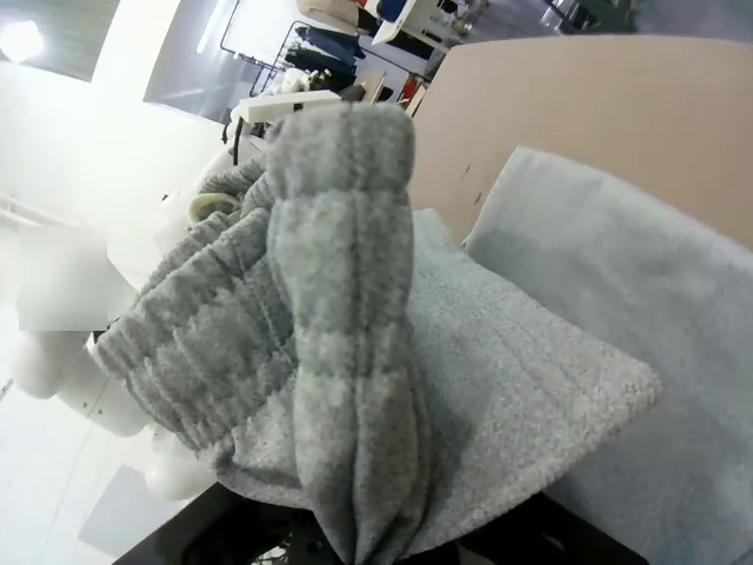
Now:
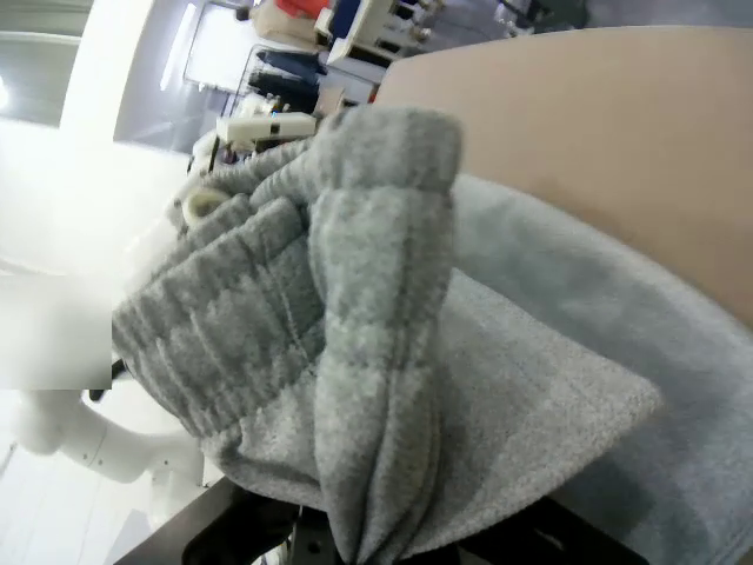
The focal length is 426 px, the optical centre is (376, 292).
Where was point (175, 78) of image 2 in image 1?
[212, 45]
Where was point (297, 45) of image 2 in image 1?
[337, 26]
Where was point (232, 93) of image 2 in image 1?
[267, 66]
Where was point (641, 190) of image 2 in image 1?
[733, 182]
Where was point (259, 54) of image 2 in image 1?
[299, 31]
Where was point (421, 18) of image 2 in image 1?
[464, 13]
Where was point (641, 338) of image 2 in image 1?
[732, 312]
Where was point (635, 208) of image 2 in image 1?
[727, 198]
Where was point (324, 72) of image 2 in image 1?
[361, 55]
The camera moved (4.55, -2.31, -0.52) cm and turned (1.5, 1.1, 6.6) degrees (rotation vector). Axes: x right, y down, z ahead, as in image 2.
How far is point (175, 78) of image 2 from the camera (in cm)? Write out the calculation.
Same point in image 1: (212, 45)
Lens distortion: too large to triangulate
Estimated depth ≈ 431.3 cm
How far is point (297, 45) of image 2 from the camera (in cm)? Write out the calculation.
Same point in image 1: (337, 26)
Lens distortion: too large to triangulate
Estimated depth ≈ 352.5 cm
